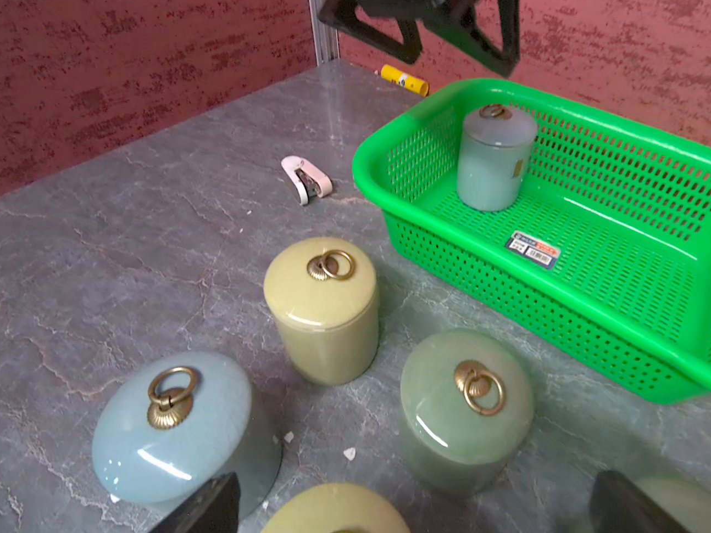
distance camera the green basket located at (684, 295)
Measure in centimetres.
37.9 cm.
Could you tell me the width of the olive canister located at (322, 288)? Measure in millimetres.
72 mm.
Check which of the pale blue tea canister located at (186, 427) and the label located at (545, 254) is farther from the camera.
The label.
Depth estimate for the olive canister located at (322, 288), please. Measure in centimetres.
25.2 cm.
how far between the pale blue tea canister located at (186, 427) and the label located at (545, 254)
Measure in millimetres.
357 mm.
